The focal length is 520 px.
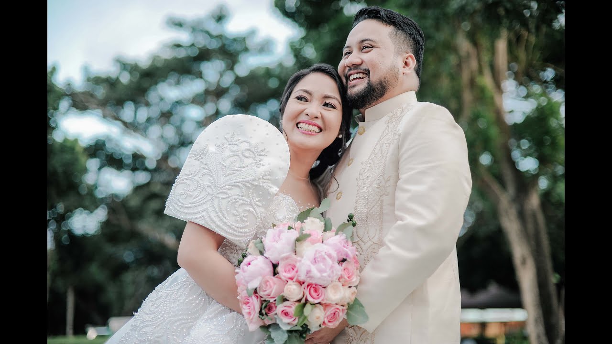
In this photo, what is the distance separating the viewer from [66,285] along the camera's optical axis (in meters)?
20.8

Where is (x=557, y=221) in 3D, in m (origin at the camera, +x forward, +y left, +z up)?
(15.15, -7.35, -1.45)

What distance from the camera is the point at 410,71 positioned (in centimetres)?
301

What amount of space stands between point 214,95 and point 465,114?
9.50 m

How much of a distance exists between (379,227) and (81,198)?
15.3m

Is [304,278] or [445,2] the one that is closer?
[304,278]

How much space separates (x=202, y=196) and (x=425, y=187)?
3.44ft

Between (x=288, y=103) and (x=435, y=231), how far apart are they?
1.18 m

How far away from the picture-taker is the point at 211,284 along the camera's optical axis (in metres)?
2.48

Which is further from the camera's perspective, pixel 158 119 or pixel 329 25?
pixel 158 119

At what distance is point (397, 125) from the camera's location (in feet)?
9.07

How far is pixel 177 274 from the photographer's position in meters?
2.84

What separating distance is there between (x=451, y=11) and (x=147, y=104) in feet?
40.0

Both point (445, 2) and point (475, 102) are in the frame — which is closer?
point (445, 2)

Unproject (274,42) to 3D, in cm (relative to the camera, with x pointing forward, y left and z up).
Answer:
(1786, 110, 448)

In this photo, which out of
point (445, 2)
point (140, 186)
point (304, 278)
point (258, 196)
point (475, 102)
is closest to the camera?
point (304, 278)

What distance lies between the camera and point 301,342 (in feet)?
7.19

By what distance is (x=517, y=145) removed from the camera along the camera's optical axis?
11945 mm

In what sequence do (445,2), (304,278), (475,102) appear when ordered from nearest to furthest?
(304,278) < (445,2) < (475,102)

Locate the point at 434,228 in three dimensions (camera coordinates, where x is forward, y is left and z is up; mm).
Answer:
(2330, -580, -255)

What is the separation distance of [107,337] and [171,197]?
8.85 metres

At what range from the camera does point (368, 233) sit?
2607mm

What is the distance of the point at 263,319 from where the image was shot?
86.2 inches
